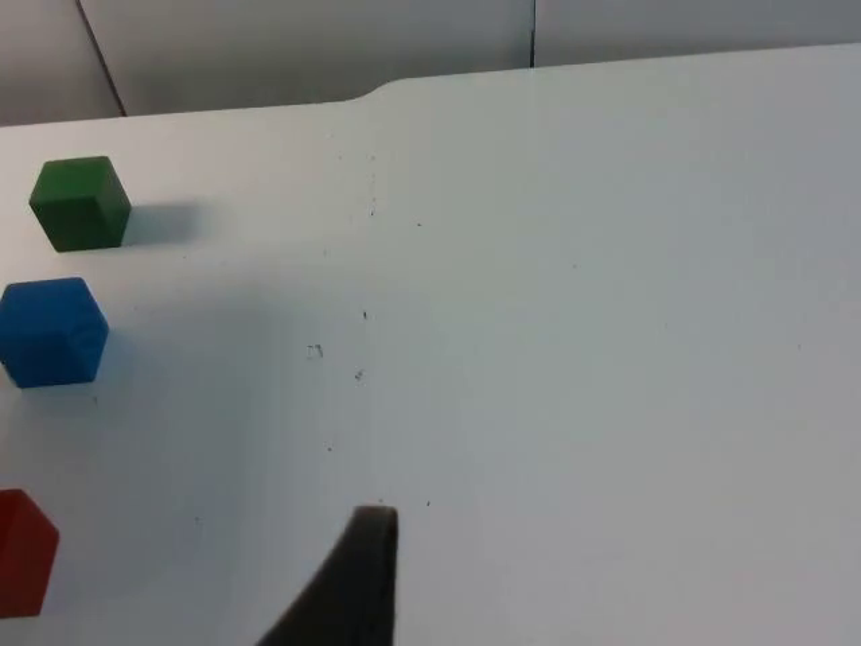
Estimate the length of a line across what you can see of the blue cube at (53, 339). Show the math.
Real size ~ 7.1 cm
Endpoints: (49, 279), (57, 385)
Size in the image = sqrt((57 - 49)**2 + (385 - 279)**2) = 106 px
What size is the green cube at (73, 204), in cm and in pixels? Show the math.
Real size ~ 7.2 cm
Endpoints: (31, 208), (128, 200)
Size in the image = sqrt((128 - 31)**2 + (208 - 200)**2) = 97 px
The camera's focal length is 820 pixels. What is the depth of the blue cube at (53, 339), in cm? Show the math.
Depth = focal length * real size / size in the image = 820 * 7.1 / 106 = 54.9 cm
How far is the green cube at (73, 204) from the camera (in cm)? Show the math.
Depth = focal length * real size / size in the image = 820 * 7.2 / 97 = 60.9 cm
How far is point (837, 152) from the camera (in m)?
0.67
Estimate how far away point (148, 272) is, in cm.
62.7
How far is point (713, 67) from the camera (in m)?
0.76
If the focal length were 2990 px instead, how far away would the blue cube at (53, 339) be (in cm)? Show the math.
Depth = focal length * real size / size in the image = 2990 * 7.1 / 106 = 200.3 cm
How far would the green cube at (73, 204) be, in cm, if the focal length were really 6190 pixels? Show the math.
Depth = focal length * real size / size in the image = 6190 * 7.2 / 97 = 459.5 cm
